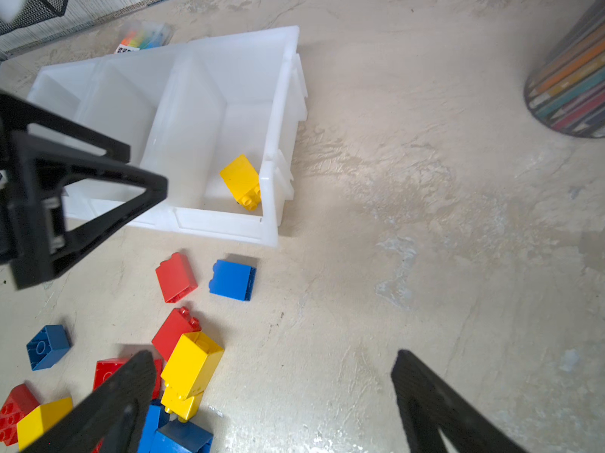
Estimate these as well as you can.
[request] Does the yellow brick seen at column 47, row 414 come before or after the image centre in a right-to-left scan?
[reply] after
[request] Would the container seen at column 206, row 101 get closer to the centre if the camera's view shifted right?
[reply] no
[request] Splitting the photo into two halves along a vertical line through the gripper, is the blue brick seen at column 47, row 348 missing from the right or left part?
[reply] right
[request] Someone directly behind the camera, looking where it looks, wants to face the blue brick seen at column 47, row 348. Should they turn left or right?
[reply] left
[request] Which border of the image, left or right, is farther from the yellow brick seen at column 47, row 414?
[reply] right
